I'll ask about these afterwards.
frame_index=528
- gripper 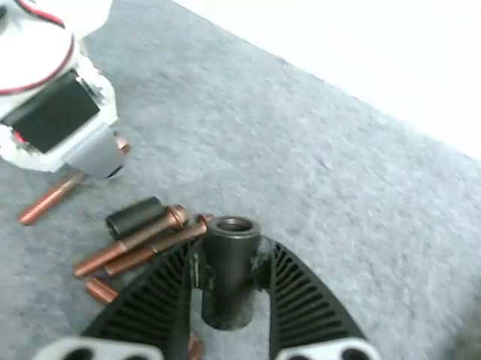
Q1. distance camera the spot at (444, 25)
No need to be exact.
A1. 35 cm

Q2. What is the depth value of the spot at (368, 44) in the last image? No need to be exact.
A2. 40 cm

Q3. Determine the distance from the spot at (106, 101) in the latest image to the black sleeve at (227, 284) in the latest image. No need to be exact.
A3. 10 cm

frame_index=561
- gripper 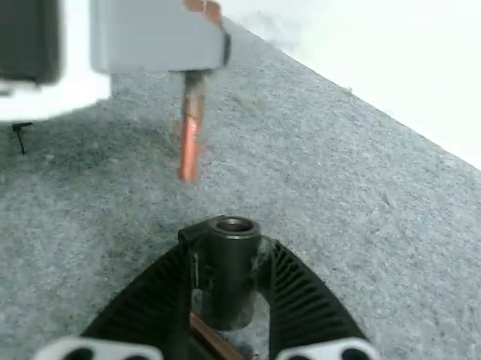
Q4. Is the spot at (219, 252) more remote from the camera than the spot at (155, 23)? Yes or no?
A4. Yes

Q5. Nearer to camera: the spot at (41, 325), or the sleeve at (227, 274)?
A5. The sleeve at (227, 274)

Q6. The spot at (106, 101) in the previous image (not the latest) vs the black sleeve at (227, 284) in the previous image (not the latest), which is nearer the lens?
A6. The black sleeve at (227, 284) in the previous image (not the latest)

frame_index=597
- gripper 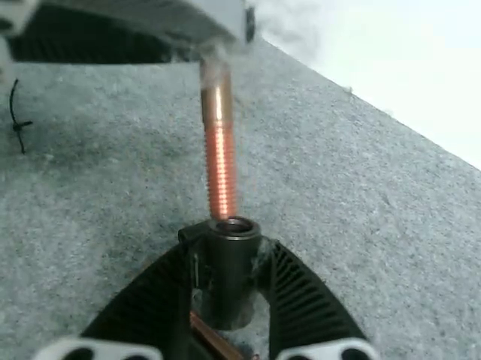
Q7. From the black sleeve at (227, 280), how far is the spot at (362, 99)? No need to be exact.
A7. 40 cm

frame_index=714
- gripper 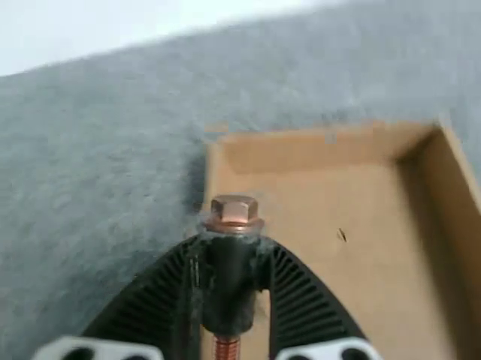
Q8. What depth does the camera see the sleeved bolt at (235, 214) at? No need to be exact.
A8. 11 cm

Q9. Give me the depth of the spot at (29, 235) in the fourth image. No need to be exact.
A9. 26 cm

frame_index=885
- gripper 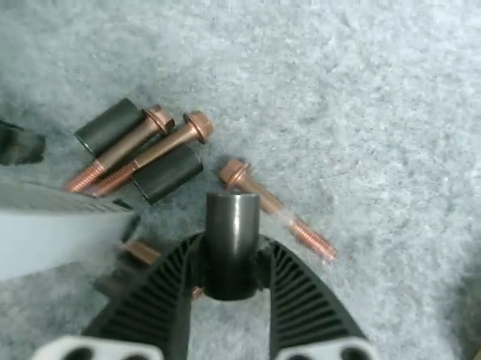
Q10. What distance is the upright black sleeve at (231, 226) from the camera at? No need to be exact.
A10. 12 cm

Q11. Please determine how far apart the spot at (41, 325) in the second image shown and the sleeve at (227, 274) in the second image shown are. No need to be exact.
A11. 12 cm

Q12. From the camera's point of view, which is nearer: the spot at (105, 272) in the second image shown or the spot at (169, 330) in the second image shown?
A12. The spot at (169, 330) in the second image shown

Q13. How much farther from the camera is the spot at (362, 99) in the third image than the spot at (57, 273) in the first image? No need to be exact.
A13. 27 cm

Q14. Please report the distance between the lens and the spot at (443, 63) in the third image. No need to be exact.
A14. 38 cm

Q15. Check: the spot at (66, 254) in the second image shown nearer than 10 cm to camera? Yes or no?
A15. No

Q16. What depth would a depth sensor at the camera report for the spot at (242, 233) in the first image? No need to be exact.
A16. 11 cm

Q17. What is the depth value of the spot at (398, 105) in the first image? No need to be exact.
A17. 41 cm

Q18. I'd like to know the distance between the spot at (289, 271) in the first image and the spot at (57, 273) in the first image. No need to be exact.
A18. 14 cm

